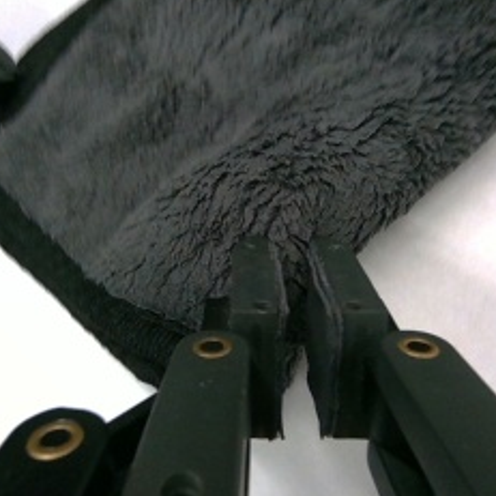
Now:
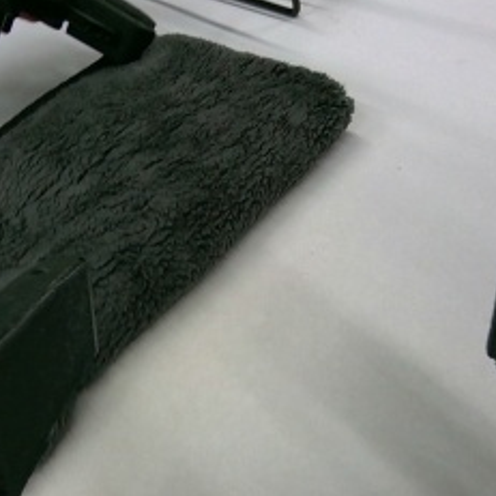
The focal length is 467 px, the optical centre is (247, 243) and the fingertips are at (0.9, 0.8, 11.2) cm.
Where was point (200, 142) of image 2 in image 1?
out of view
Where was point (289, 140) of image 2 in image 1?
out of view
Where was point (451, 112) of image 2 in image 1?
out of view
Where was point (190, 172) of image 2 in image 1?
[456, 6]
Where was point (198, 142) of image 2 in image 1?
out of view
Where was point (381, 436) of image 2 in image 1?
out of view
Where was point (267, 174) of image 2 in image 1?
out of view
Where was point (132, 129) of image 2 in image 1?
out of view
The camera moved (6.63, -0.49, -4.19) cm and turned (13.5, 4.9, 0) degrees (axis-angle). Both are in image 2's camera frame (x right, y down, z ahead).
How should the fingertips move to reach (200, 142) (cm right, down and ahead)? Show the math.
Same point in image 1: out of view, so can't triangulate
Depth ~ 19.3 cm
Right of the camera = (x - centre x) * depth / focal length = (200 - 247) * 19.3 / 467 = -1.9 cm
Down from the camera = (y - centre y) * depth / focal length = (142 - 243) * 19.3 / 467 = -4.2 cm
Offset = (right, down, depth) - fingertips = (-1.9, -4.2, 19.3) - (0.9, 0.8, 11.2) = (-2.8, -5.0, 8.1) cm
Between the fingers? no
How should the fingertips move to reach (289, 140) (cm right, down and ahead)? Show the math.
Same point in image 1: out of view, so can't triangulate
Depth ~ 18.6 cm
Right of the camera = (x - centre x) * depth / focal length = (289 - 247) * 18.6 / 467 = 1.7 cm
Down from the camera = (y - centre y) * depth / focal length = (140 - 243) * 18.6 / 467 = -4.1 cm
Offset = (right, down, depth) - fingertips = (1.7, -4.1, 18.6) - (0.9, 0.8, 11.2) = (0.8, -4.9, 7.4) cm
Between the fingers? no
